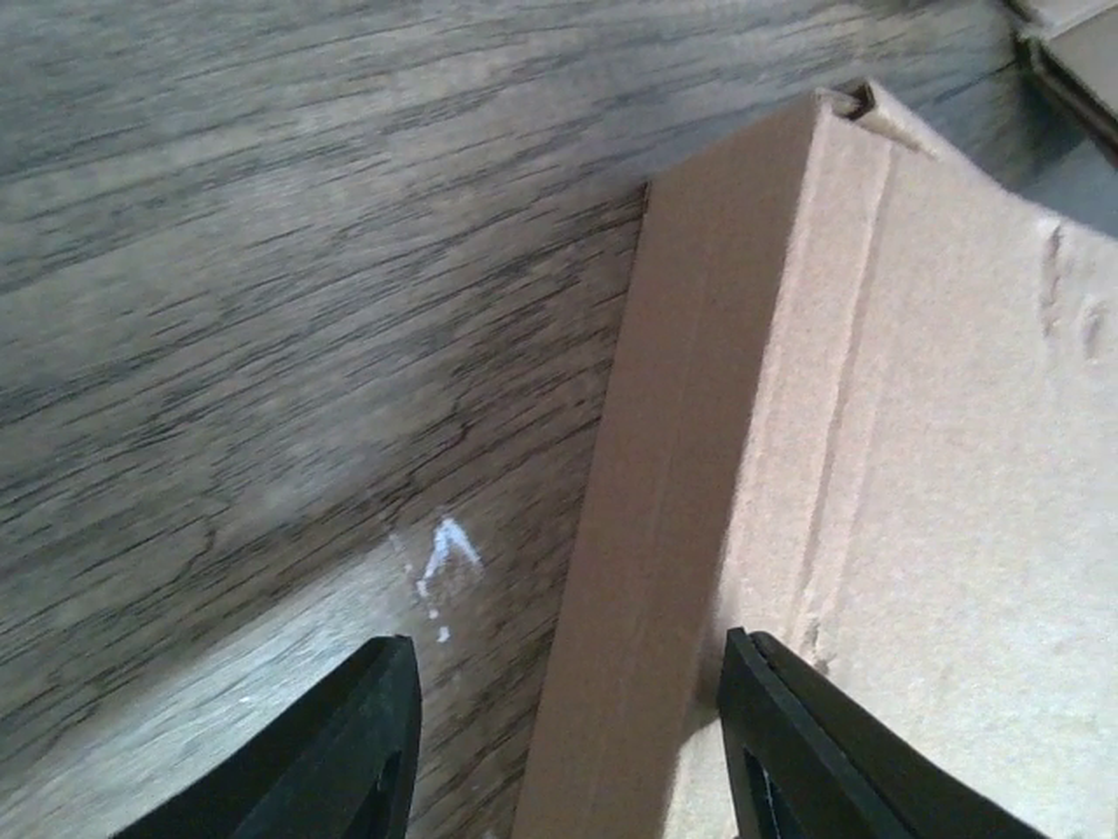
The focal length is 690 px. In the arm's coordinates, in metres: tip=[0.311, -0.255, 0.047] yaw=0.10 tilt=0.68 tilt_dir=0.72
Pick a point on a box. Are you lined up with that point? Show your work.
Box: at (856, 462)
Spot straight below the gripper: (454, 600)
Error right in the picture ≈ 0.042 m
Error up in the picture ≈ 0.028 m
Picture right, in the arm's axes = (cos(yaw), sin(yaw)) = (cos(0.10), sin(0.10)) = (0.995, 0.100)
Picture up, in the arm's axes = (-sin(yaw), cos(yaw)) = (-0.100, 0.995)
Move = error right × picture right + error up × picture up = 0.042 × (0.995, 0.100) + 0.028 × (-0.100, 0.995) = (0.039, 0.032) m
New position = tip + move = (0.311, -0.255) + (0.039, 0.032) = (0.350, -0.223) m
Distance to move = √(0.039² + 0.032²) = 0.050 m
Lined up (within 0.02 m)? 0.050 ≥ 0.02, so no
